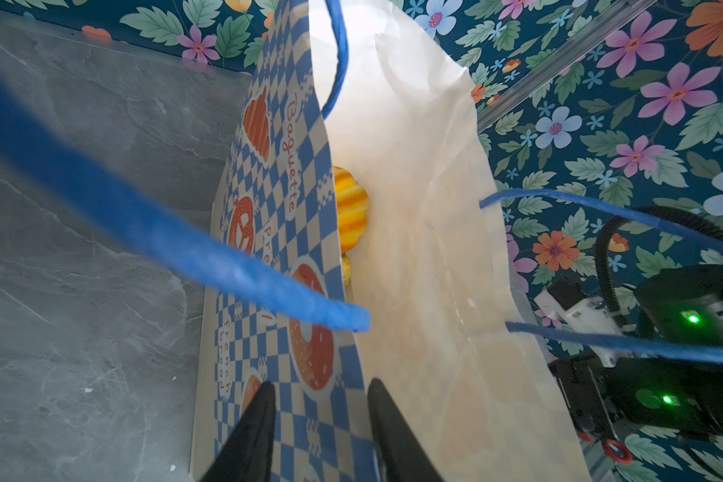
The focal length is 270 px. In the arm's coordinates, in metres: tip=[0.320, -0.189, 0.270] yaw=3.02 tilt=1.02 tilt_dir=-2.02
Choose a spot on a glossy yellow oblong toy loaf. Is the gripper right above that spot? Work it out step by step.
Glossy yellow oblong toy loaf: pixel (351, 195)
Where the gripper would land: (322, 395)
Error right in the image ≈ 0.099 m
Error up in the image ≈ 0.184 m
Image right, in the arm's axes = (cos(yaw), sin(yaw)) = (cos(3.02), sin(3.02)) = (-0.993, 0.121)
Image up, in the arm's axes = (-sin(yaw), cos(yaw)) = (-0.121, -0.993)
Move = error right × image right + error up × image up = 0.099 × (-0.993, 0.121) + 0.184 × (-0.121, -0.993) = (-0.121, -0.171) m
New position = tip + move = (0.320, -0.189) + (-0.121, -0.171) = (0.199, -0.360) m
Length of the move = √((-0.121)² + (-0.171)²) = 0.209 m
Lined up (within 0.02 m)? 0.209 ≥ 0.02, so no
